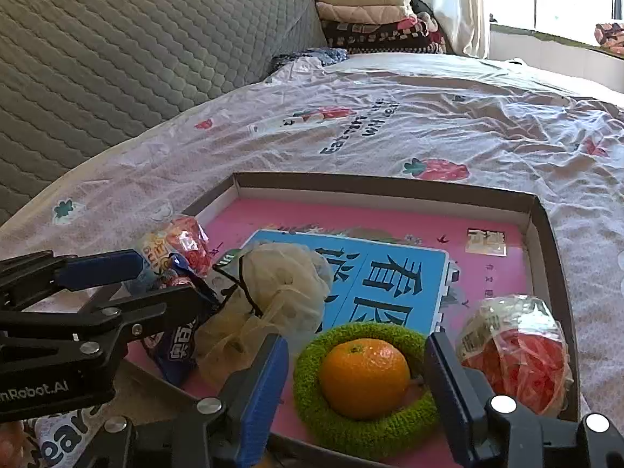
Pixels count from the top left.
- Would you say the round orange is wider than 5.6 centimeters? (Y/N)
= N.
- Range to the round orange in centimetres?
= 13.2
